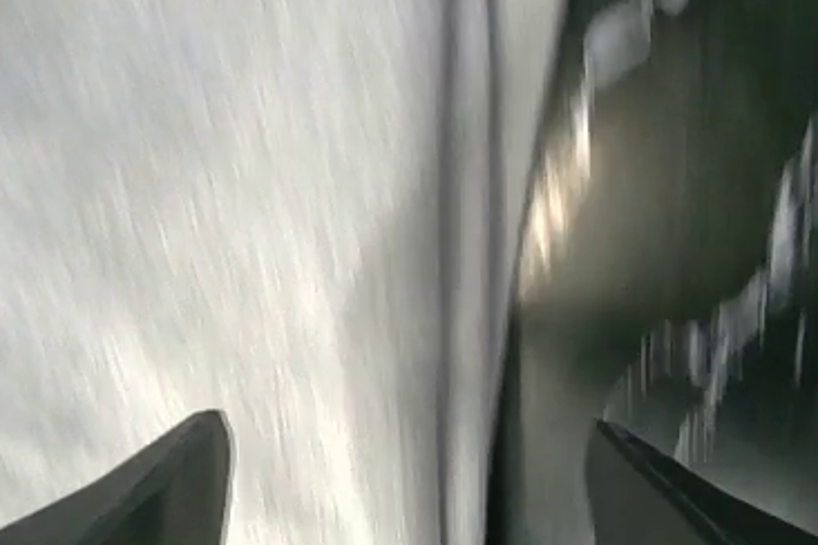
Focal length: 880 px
1. How big is the gap between the gripper tips and the light grey napkin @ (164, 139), in millimetres? Format: JSON
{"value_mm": 120}
